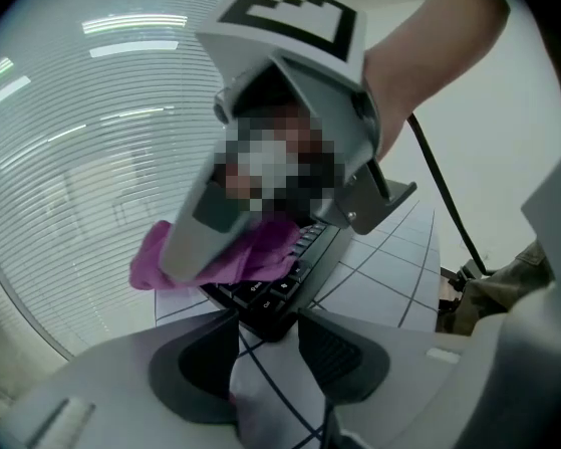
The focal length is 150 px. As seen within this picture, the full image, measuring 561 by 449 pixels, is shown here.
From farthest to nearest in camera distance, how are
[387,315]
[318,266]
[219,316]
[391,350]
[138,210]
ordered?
[138,210]
[318,266]
[387,315]
[219,316]
[391,350]

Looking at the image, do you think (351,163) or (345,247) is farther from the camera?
(345,247)

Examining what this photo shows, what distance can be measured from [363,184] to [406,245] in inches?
7.36

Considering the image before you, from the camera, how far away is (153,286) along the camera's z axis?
101mm

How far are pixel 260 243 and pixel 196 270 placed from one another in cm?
5.3

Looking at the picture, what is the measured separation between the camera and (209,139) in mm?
486

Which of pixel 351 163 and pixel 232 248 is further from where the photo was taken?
pixel 232 248

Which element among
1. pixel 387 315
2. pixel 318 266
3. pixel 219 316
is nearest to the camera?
pixel 219 316

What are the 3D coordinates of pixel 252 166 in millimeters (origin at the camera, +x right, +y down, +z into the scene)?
(-14, -30, 74)

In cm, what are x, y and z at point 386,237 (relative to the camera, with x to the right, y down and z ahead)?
(18.3, 2.0, 23.1)

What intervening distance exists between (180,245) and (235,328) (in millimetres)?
61

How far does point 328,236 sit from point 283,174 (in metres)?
0.149

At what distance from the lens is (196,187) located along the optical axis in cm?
7.3

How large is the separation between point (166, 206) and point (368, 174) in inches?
22.70

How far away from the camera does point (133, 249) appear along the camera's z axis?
0.394 m

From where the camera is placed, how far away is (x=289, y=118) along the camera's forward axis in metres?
0.063

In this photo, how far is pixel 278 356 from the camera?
82 mm

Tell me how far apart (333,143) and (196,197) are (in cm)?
7.4

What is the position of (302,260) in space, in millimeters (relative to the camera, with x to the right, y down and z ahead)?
(24, 38, 156)

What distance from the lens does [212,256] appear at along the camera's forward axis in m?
0.093

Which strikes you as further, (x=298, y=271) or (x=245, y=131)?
(x=298, y=271)

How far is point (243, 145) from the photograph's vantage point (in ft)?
0.223

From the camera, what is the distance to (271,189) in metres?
0.082
